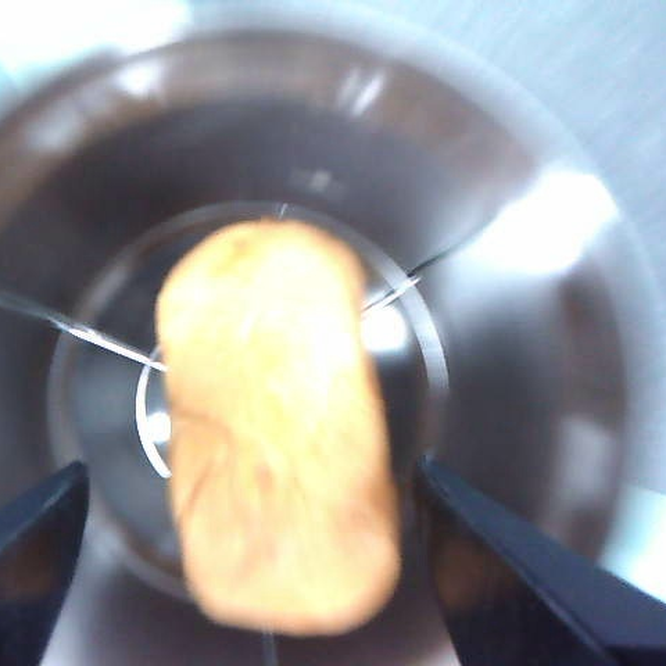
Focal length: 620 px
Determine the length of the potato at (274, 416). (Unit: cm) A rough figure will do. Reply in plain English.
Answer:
In real life, the potato at (274, 416) is about 8 cm long.
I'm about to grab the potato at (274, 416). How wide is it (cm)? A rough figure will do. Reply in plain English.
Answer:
To grasp the potato at (274, 416), the gripper must open about 4 cm.
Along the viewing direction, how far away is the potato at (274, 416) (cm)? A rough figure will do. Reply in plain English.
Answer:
The range from the camera to the potato at (274, 416) is 13 cm.
